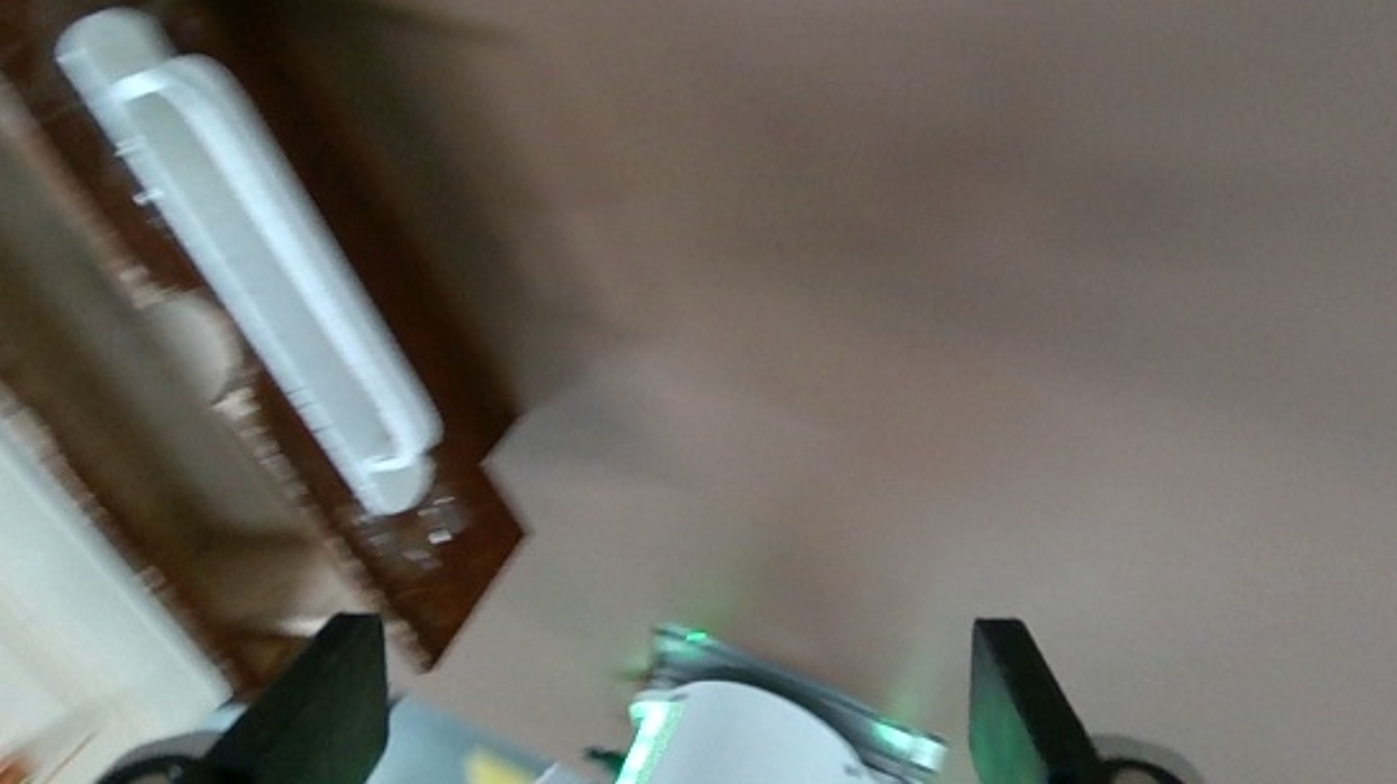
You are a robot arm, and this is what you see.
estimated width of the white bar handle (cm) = 4.4
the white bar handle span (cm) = 21.7
